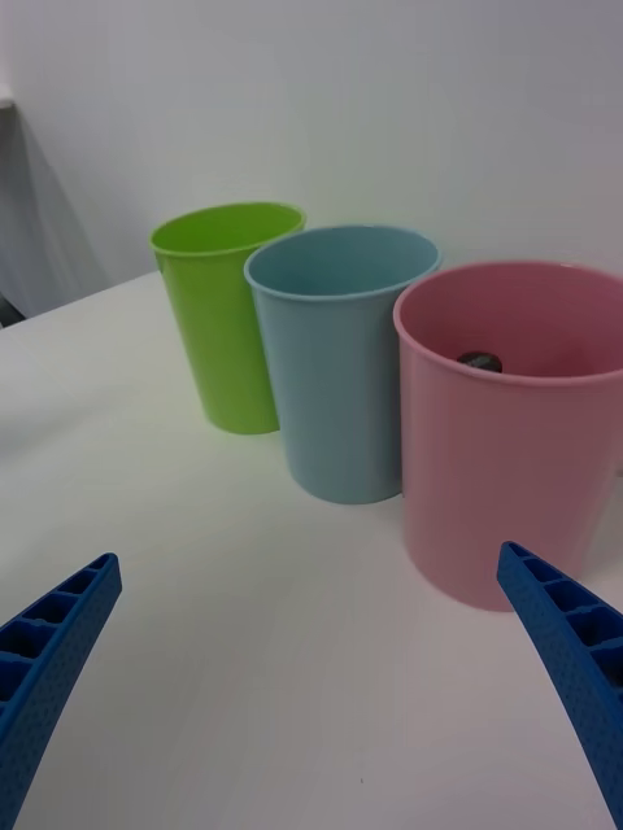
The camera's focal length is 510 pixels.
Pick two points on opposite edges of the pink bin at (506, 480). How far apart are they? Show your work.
Actual size ≈ 26.8 cm
Opposite edges: (508, 262), (508, 611)
Size in pixels = 611 - 262 = 349 px
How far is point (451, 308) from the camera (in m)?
0.394
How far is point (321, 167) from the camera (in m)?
0.639
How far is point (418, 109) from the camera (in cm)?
50.9
